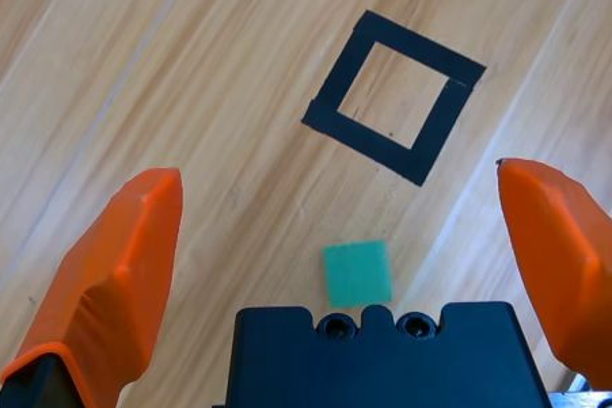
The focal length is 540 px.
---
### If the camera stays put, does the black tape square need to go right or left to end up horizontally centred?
left

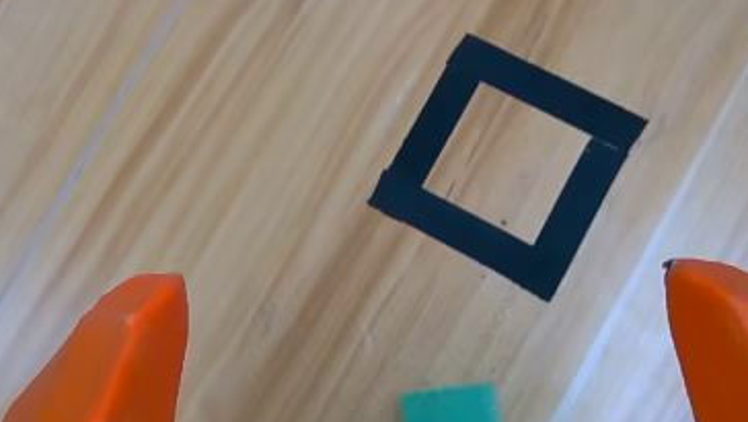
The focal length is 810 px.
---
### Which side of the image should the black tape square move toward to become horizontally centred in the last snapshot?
left

